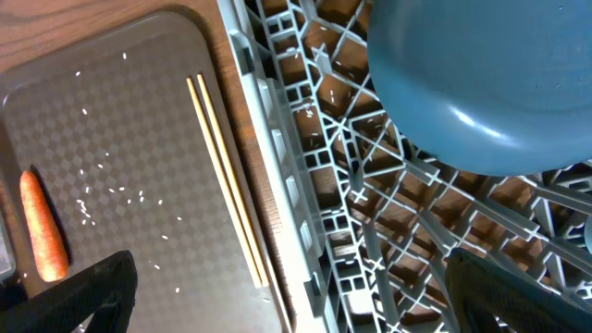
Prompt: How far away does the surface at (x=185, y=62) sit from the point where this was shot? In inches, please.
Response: 12.5 in

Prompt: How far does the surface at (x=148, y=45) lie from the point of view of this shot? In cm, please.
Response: 32.1 cm

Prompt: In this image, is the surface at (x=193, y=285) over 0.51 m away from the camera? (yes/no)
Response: no

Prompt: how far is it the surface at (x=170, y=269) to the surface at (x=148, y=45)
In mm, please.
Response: 255 mm

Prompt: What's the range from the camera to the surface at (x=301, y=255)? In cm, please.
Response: 22.3 cm

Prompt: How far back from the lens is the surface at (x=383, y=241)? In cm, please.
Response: 30.9 cm

